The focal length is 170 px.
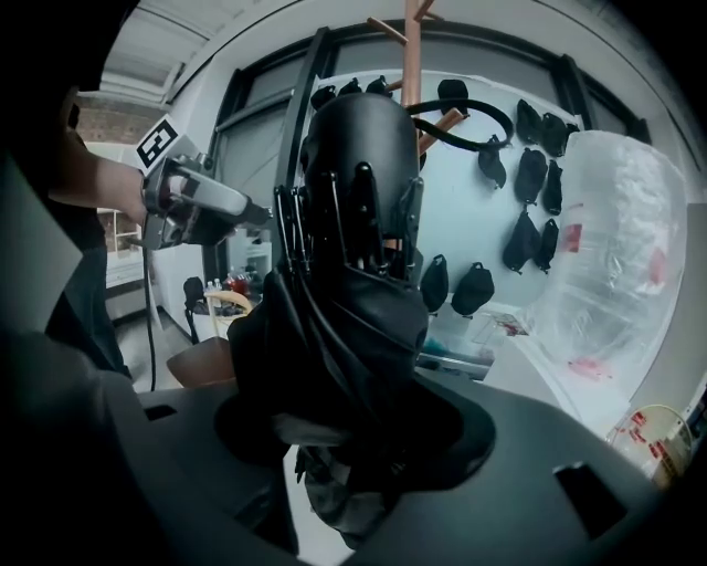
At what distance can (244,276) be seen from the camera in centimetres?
133.7

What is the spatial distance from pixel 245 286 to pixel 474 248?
1642 mm

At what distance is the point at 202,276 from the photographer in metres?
1.17

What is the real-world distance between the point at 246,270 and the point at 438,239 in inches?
62.02

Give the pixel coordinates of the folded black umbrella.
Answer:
(359, 133)

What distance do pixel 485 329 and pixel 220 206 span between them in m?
1.34

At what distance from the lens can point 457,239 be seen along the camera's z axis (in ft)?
2.22

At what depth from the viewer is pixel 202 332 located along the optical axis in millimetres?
815

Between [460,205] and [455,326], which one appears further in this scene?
[455,326]

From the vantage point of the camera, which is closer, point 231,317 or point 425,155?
point 425,155

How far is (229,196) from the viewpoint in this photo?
0.13 meters

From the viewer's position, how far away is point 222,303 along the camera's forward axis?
1.06m

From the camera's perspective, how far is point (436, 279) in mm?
693

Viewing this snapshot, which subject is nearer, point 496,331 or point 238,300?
point 238,300

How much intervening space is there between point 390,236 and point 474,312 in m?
0.85

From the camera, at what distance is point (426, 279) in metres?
0.72

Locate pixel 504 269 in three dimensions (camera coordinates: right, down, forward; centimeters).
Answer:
(70.6, -6.8, 63.0)

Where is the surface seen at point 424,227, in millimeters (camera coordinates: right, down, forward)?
(323, -261, 714)
